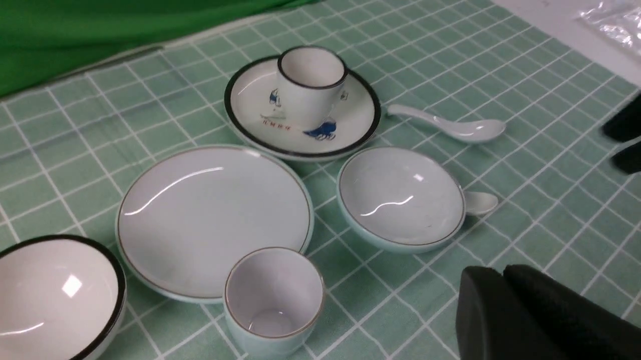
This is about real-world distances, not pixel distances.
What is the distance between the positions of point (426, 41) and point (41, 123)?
0.54m

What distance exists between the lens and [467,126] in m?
0.57

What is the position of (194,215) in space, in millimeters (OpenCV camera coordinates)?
(-123, 29, 438)

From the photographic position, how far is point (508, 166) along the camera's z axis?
55.2cm

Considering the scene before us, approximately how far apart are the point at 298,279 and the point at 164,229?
0.480ft

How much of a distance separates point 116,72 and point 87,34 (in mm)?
52

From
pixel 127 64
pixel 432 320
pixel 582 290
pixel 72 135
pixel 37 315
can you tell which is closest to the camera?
pixel 37 315

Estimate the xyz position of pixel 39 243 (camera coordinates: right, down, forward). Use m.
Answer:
(-0.218, 0.045, 0.351)

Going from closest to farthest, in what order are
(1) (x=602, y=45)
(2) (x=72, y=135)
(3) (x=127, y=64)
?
1. (2) (x=72, y=135)
2. (3) (x=127, y=64)
3. (1) (x=602, y=45)

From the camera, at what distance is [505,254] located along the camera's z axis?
465mm

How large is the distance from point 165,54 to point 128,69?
0.06m

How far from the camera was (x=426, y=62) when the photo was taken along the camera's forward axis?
26.52 inches

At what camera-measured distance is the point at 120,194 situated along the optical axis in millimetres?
452

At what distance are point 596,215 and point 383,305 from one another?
0.29 metres

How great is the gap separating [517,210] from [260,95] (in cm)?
33.3

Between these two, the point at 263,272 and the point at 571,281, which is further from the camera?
the point at 571,281

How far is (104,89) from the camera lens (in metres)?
0.54

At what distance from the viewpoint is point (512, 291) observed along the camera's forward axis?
0.329 ft

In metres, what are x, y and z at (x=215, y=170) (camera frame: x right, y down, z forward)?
(-0.112, -0.016, 0.475)

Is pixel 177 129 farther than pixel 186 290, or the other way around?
pixel 177 129

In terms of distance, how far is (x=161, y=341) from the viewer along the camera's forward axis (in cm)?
36.5

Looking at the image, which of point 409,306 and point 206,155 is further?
point 206,155

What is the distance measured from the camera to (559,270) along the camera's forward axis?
0.46 metres
